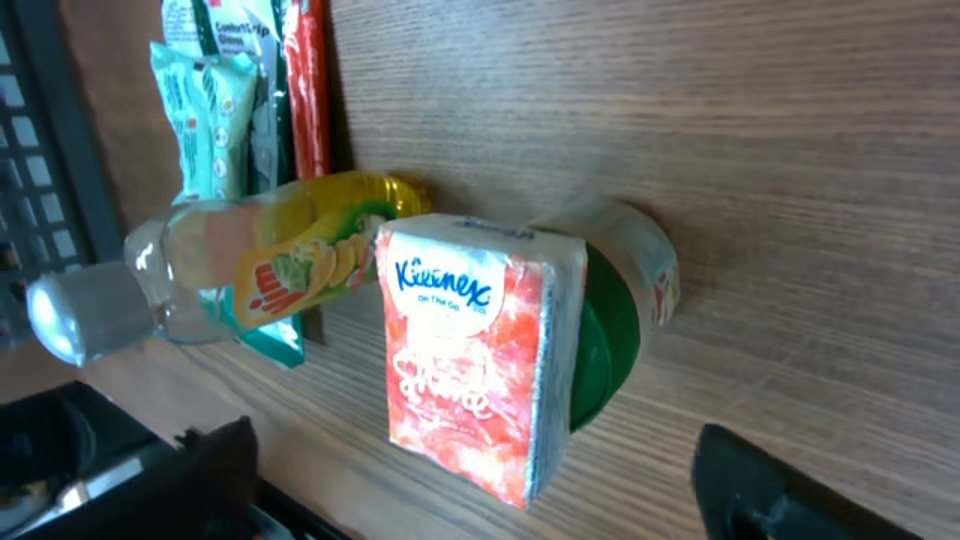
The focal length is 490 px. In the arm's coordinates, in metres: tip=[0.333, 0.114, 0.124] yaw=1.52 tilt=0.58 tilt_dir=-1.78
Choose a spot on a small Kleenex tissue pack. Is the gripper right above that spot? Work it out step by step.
Small Kleenex tissue pack: at (482, 279)
Spot straight below the gripper: (544, 375)
Gap right in the image ~ -0.017 m
Gap up in the image ~ 0.023 m
Image right, in the arm's axes = (cos(yaw), sin(yaw)) = (cos(1.52), sin(1.52)) = (0.051, 0.999)
Image up, in the arm's axes = (-sin(yaw), cos(yaw)) = (-0.999, 0.051)
Move = gap right * image right + gap up * image up = -0.017 * (0.051, 0.999) + 0.023 * (-0.999, 0.051) = (-0.024, -0.016) m
Goal = tip + move = (0.333, 0.114) + (-0.024, -0.016) = (0.309, 0.098) m
Length of the move = sqrt((-0.024)**2 + (-0.016)**2) = 0.029 m
Lined up (within 0.02 m)? 0.029 >= 0.02, so no
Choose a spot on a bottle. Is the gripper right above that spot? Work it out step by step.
Bottle: at (228, 264)
Spot straight below the gripper: (544, 375)
Gap right in the image ~ -0.132 m
Gap up in the image ~ 0.004 m
Image right, in the arm's axes = (cos(yaw), sin(yaw)) = (cos(1.52), sin(1.52)) = (0.051, 0.999)
Image up, in the arm's axes = (-sin(yaw), cos(yaw)) = (-0.999, 0.051)
Move = gap right * image right + gap up * image up = -0.132 * (0.051, 0.999) + 0.004 * (-0.999, 0.051) = (-0.011, -0.132) m
Goal = tip + move = (0.333, 0.114) + (-0.011, -0.132) = (0.322, -0.018) m
Length of the move = sqrt((-0.011)**2 + (-0.132)**2) = 0.132 m
Lined up (within 0.02 m)? 0.132 >= 0.02, so no
